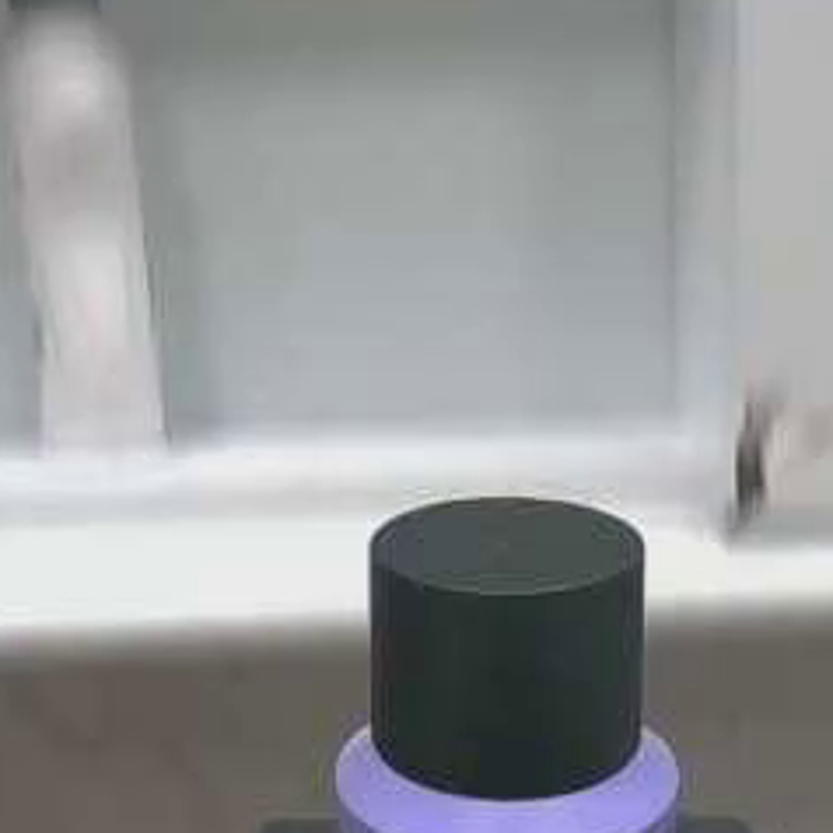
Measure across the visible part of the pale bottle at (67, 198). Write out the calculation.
Physical span ≈ 3.5 cm
Opposite edges: (19, 203), (138, 191)
Span in the image = √((138 - 19)² + (203 - 191)²) = 120 px
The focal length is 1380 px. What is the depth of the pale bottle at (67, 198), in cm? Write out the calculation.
Distance from the camera = focal length · physical span / span in the image = 1380 · 3.5 / 120 = 40.2 cm
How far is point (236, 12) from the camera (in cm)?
45.2
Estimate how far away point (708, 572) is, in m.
0.371
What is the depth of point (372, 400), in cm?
47.0
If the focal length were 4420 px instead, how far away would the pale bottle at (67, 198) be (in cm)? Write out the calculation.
Distance from the camera = focal length · physical span / span in the image = 4420 · 3.5 / 120 = 128.9 cm
